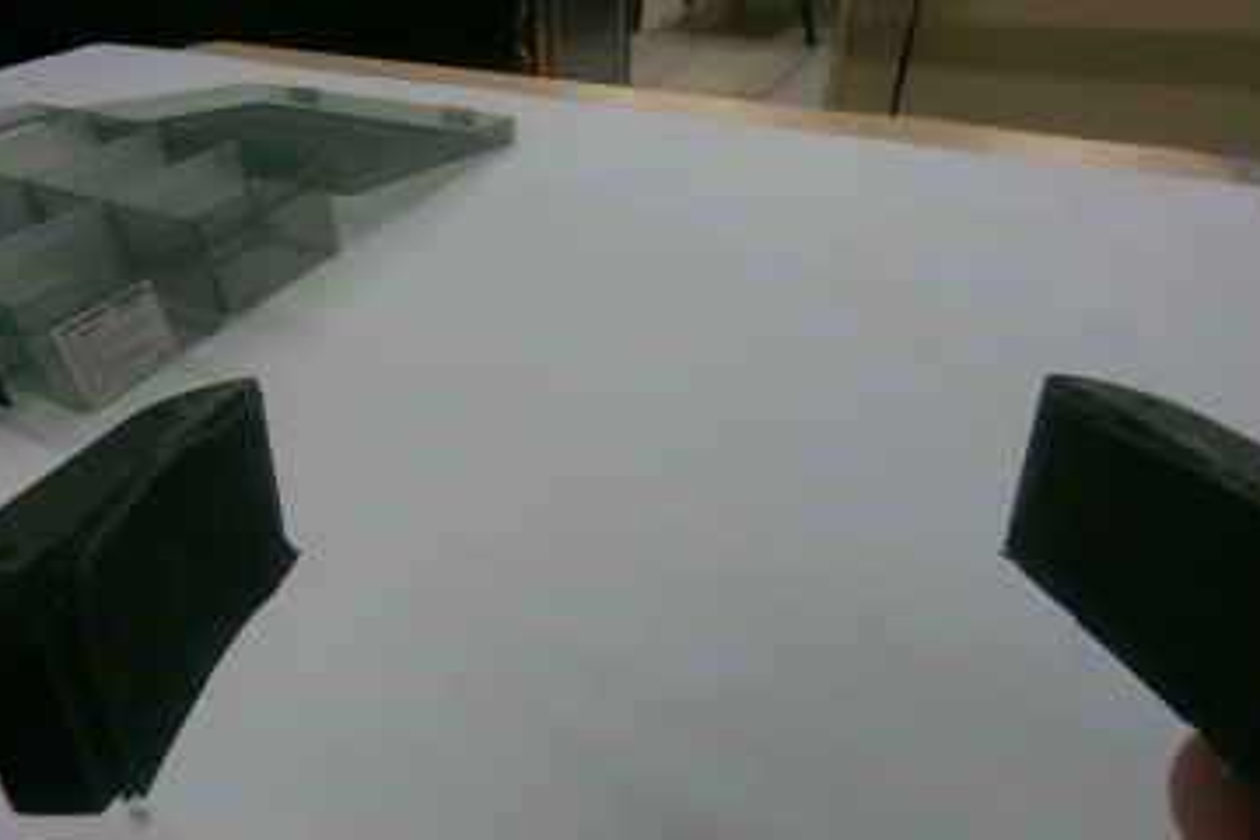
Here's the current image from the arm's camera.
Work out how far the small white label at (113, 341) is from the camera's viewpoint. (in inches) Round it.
roughly 10 in

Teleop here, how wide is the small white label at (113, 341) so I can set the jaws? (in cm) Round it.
roughly 3 cm

